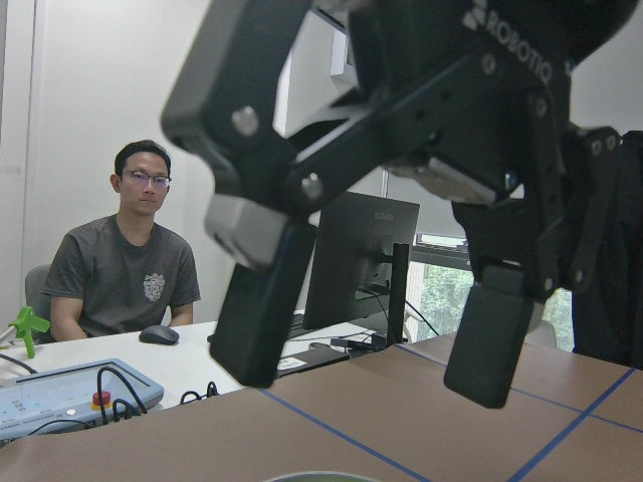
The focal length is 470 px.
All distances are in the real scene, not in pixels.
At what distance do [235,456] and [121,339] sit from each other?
0.808 meters

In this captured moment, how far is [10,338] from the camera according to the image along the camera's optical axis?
1016 millimetres

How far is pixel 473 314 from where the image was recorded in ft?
0.562

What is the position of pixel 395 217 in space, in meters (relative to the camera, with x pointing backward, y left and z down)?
(-1.263, -0.200, -0.069)

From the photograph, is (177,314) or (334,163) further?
(177,314)

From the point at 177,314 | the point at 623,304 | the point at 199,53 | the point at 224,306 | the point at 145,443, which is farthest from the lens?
the point at 177,314

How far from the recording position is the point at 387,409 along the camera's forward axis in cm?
73.3

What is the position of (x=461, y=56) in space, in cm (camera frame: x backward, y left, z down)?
(-11.4, -3.4, -4.6)

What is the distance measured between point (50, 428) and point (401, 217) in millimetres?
933

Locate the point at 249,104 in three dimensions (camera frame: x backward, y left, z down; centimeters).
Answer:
(-9.4, 1.4, -2.8)

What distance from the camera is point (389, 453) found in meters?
0.599

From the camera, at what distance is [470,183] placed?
5.31 inches

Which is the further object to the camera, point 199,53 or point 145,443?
point 145,443

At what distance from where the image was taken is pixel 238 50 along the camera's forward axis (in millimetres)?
91

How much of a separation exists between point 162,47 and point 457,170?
2562mm

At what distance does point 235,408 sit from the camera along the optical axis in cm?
68.8

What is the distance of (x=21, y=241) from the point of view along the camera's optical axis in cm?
204.4

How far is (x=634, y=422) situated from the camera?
0.765m

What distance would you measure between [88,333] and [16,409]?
0.775 m

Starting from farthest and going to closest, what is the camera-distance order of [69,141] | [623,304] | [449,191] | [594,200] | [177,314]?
[69,141], [177,314], [623,304], [594,200], [449,191]

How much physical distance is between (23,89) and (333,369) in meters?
1.917

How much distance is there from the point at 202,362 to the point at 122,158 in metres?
0.787

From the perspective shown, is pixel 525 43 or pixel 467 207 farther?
pixel 467 207
